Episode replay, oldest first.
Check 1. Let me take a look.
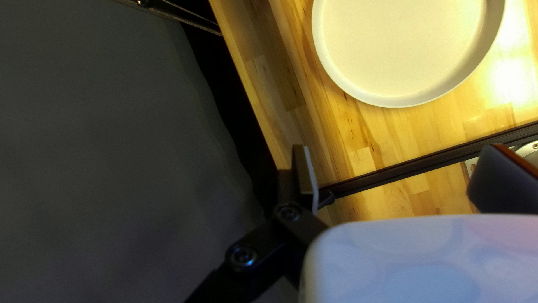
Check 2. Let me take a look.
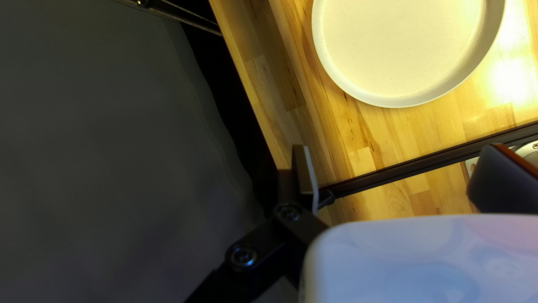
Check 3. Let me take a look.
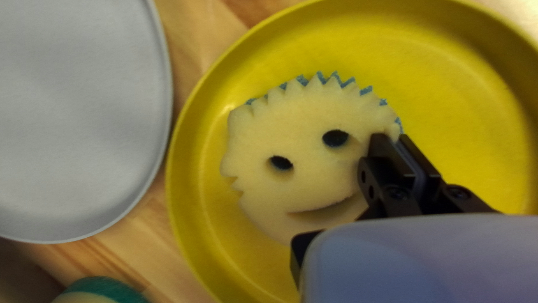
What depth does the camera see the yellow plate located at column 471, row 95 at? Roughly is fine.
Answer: 7 inches
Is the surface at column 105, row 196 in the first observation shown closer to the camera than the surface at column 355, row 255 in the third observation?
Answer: no
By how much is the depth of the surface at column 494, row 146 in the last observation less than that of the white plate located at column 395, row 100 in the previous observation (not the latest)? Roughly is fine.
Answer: 10 inches
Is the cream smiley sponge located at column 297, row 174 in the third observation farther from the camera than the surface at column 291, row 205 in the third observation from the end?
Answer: yes
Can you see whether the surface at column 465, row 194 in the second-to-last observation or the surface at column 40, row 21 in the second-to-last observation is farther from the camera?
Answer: the surface at column 465, row 194 in the second-to-last observation
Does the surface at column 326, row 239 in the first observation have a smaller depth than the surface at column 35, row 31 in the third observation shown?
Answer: yes
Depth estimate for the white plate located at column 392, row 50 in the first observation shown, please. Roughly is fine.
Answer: 17 inches
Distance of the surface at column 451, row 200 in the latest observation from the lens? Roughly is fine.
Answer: 4 inches
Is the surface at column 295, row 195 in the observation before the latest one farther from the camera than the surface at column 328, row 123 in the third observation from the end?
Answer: no
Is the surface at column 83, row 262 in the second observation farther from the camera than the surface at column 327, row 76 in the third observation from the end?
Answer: no
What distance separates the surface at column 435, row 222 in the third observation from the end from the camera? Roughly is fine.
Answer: 3 inches
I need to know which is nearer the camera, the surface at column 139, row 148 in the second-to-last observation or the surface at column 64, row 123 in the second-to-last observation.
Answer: the surface at column 64, row 123 in the second-to-last observation
